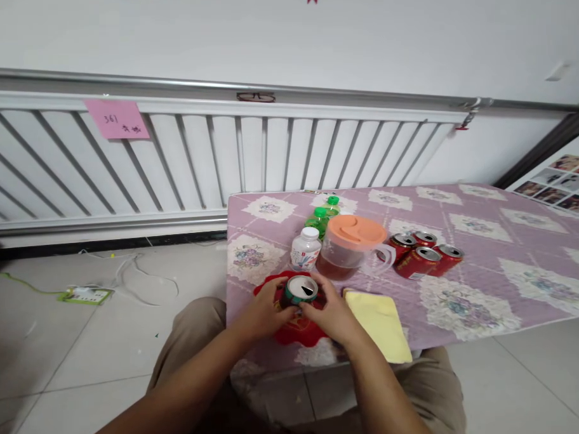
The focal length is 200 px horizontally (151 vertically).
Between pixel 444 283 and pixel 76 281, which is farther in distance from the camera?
pixel 76 281

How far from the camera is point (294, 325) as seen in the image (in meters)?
0.42

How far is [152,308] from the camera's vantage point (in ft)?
2.96

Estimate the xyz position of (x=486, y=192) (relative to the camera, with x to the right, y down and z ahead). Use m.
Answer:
(1.095, -0.184, 1.171)

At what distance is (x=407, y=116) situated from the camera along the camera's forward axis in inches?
33.00

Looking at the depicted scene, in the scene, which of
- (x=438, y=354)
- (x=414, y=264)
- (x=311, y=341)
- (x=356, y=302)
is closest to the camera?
(x=311, y=341)

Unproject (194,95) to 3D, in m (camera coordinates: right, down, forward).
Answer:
(-0.310, -0.524, 0.620)

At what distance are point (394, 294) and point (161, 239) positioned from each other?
124.7 centimetres

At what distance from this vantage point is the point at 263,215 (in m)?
0.78

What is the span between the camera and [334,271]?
0.51m

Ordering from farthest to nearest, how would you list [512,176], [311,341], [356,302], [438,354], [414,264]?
[512,176]
[438,354]
[414,264]
[356,302]
[311,341]

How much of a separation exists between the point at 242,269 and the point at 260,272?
5.0 cm

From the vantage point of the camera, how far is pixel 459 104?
0.93 metres

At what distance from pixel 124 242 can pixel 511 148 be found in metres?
2.65

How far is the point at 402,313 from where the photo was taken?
473 mm

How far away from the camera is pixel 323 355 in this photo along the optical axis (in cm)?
38.1

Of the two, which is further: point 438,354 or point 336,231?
point 438,354

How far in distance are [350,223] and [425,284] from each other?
318 millimetres

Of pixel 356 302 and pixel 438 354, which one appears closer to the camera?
pixel 356 302

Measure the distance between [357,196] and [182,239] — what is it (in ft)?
3.50

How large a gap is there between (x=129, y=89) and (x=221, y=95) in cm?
26.9

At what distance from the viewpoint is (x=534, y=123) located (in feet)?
4.58

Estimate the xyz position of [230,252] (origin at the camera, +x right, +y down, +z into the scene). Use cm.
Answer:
(-17.7, 14.1, 59.4)
